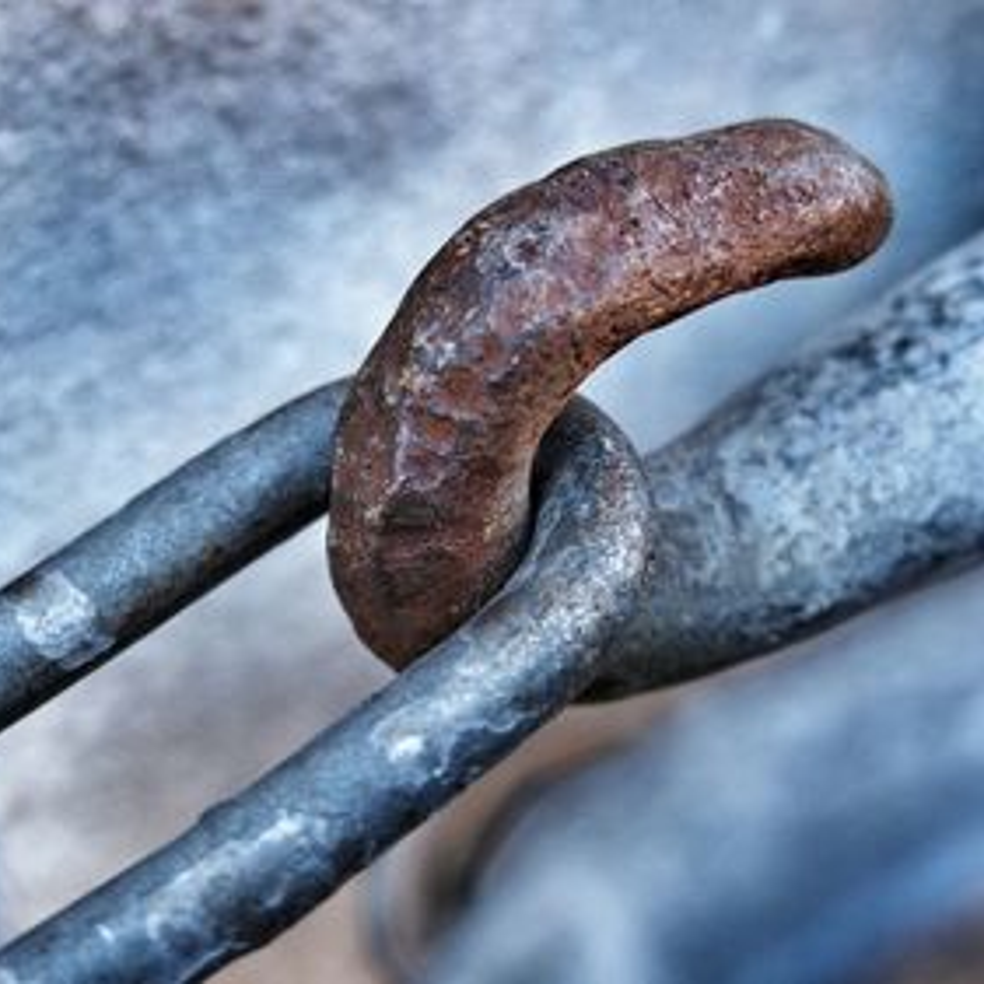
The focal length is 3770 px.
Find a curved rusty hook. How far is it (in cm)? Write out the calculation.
Location: (551, 337)
Edges: (334, 555), (810, 127)
Size in the image = sqrt((810 - 334)**2 + (555 - 127)**2) = 640 px
Real size ~ 3.4 cm
Depth = focal length * real size / size in the image = 3770 * 3.4 / 640 = 20.0 cm
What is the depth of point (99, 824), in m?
0.264
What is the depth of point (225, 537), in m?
0.210
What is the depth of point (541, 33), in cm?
25.0
